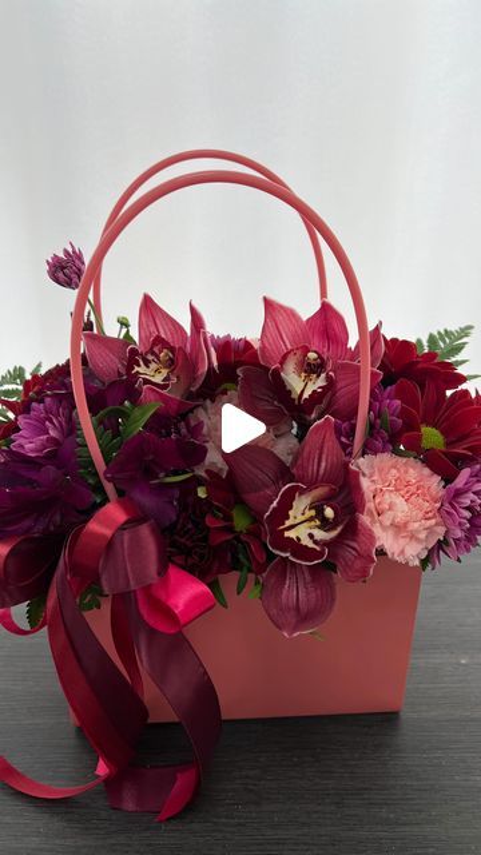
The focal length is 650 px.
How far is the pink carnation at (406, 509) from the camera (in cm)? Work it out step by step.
Edge pixels: (401, 456), (401, 563)
Physical size ~ 7.9 cm
Size in pixels = 563 - 456 = 107 px
Depth = focal length * physical size / size in pixels = 650 * 7.9 / 107 = 48.0 cm
